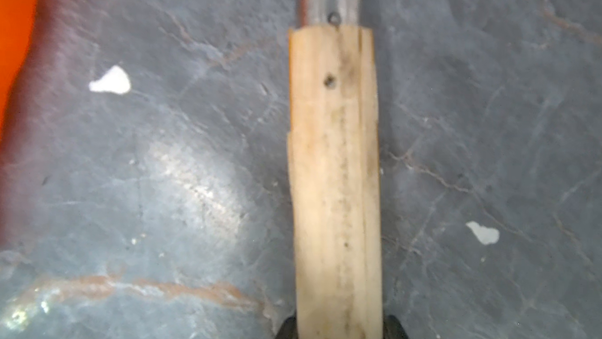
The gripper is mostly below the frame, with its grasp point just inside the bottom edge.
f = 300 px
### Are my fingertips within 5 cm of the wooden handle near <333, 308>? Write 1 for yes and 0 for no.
1

